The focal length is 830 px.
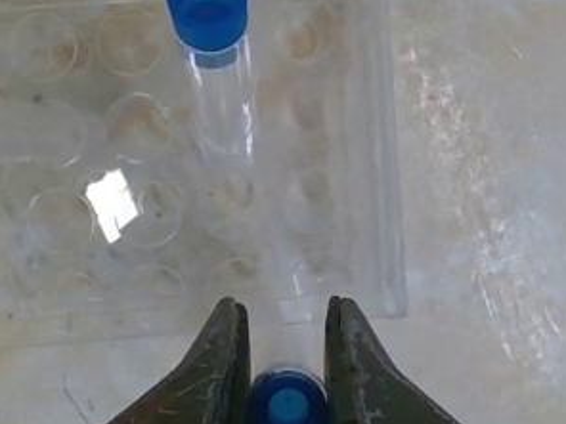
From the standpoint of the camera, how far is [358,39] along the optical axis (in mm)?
214

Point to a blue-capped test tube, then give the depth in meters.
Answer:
[287,415], 0.111 meters

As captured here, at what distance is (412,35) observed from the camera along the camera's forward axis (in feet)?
0.70

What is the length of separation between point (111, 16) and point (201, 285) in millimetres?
73

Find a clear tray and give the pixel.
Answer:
(348,123)

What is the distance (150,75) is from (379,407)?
14.0 centimetres

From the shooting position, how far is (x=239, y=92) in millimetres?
213

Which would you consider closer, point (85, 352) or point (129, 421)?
point (129, 421)

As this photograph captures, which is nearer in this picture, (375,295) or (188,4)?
(188,4)

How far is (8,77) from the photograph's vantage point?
213 mm

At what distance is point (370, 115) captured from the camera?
0.22 metres

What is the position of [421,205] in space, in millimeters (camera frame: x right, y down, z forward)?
(37, -2, 220)

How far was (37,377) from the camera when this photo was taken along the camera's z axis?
0.22 metres

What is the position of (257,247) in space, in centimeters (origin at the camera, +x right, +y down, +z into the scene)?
(-0.7, 0.9, 22.0)

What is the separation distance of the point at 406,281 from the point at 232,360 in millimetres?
118

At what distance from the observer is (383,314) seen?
223 millimetres

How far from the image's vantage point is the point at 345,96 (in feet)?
0.71

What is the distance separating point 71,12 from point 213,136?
0.155ft
